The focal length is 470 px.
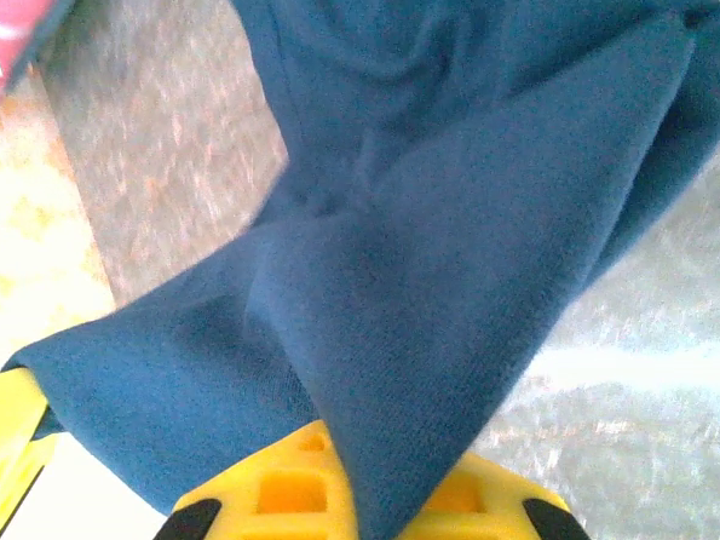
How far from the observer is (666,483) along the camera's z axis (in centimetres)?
21.1

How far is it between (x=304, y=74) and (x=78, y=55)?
32.5 cm

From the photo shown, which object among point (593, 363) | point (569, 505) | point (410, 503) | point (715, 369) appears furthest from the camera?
point (569, 505)

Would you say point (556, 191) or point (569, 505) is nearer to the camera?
point (556, 191)

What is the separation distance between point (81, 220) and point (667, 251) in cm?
66.2

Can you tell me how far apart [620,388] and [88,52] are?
1.693 feet

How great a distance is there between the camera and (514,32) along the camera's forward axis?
189mm

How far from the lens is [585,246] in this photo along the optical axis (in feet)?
0.39

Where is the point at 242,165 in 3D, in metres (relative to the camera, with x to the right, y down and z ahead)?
(-0.085, -0.076, 0.345)

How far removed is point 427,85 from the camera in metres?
0.23

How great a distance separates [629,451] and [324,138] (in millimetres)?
227

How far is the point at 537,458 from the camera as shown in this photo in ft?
0.82

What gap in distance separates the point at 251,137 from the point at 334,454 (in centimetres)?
29.0

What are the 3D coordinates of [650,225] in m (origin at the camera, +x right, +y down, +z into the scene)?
(0.114, -0.017, 0.182)

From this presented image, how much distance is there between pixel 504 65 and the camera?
19.6 cm

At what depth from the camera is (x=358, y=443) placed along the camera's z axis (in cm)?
7.9

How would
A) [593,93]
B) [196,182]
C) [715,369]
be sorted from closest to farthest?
[593,93]
[715,369]
[196,182]

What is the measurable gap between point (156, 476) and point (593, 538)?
217 millimetres

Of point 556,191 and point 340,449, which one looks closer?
point 340,449

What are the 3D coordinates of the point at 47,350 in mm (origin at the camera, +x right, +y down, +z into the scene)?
(-116, 30, 177)

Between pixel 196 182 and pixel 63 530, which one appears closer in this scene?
pixel 196 182

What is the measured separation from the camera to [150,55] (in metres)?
0.39

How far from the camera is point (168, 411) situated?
17.5cm
